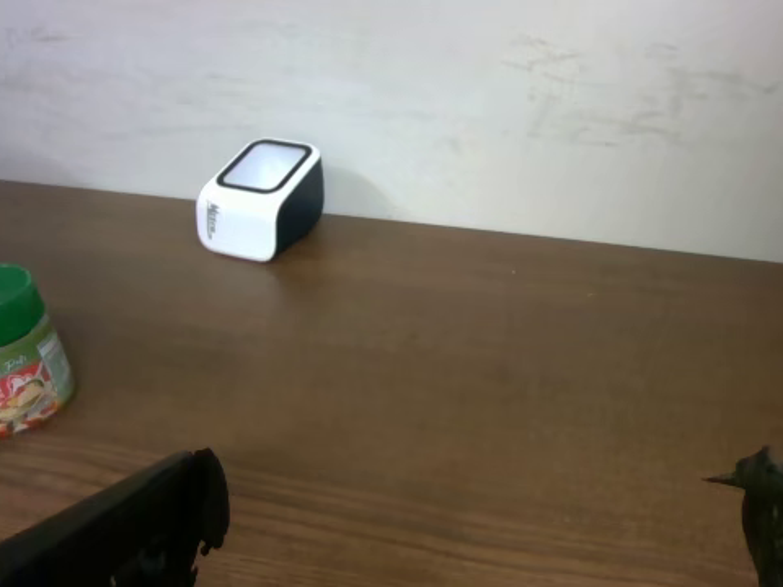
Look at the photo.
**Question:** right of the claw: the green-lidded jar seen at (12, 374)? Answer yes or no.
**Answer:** No

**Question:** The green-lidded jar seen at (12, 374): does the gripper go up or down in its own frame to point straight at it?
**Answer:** Down

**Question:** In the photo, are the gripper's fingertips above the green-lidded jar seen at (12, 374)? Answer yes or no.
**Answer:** No

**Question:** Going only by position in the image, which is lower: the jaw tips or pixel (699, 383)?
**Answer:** The jaw tips

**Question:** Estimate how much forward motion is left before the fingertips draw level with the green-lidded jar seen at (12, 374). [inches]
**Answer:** 6.9in

